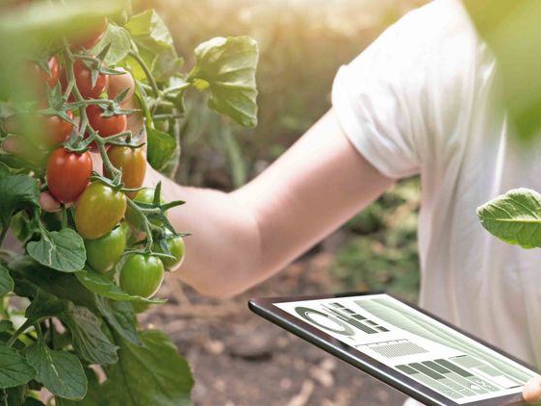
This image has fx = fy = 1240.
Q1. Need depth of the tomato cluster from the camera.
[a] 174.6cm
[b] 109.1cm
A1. b

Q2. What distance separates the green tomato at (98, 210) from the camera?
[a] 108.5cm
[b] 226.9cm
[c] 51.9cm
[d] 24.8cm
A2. a

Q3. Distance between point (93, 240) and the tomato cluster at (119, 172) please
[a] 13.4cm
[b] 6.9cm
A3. b

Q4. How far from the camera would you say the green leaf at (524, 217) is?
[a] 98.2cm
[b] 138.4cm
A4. a

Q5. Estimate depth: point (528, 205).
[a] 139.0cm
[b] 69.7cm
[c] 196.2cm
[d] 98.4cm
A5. d

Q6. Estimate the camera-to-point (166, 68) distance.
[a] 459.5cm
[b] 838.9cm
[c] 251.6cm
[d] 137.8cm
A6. d

